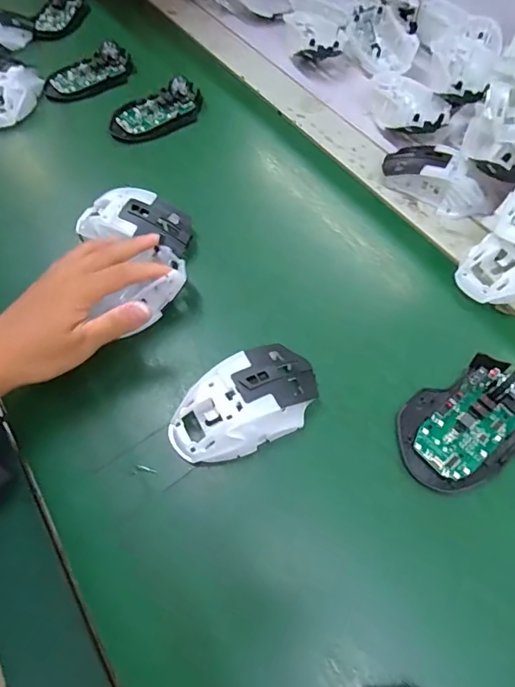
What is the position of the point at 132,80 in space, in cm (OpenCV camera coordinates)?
(-15.6, -32.6, 55.1)

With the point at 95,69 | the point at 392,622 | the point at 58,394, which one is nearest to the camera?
the point at 392,622

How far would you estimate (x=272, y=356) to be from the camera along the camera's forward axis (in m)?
0.34

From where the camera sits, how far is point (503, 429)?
0.32 m

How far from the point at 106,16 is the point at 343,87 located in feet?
1.18

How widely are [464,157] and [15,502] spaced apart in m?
0.48

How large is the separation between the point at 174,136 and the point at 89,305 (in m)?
0.28

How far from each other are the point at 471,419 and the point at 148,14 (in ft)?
2.23

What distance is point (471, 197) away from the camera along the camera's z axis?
0.42 metres

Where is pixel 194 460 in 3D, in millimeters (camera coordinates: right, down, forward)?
(-45, 83, 316)

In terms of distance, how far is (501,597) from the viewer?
0.934 ft

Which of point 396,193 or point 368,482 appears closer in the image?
point 368,482

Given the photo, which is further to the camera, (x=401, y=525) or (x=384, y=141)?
(x=384, y=141)

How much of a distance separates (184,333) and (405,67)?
0.43m

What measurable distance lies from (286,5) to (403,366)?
53.8 centimetres

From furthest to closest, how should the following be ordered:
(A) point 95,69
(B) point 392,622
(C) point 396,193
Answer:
1. (A) point 95,69
2. (C) point 396,193
3. (B) point 392,622

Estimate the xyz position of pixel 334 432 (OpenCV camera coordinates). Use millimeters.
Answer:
(58, 67, 333)

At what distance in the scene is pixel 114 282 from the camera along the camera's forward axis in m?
0.33

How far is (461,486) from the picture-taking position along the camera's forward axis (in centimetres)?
30.7

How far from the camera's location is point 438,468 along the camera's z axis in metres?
0.31

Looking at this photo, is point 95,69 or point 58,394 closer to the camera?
point 58,394

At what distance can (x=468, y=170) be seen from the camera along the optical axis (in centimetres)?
42.6

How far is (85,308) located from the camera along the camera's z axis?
0.32m
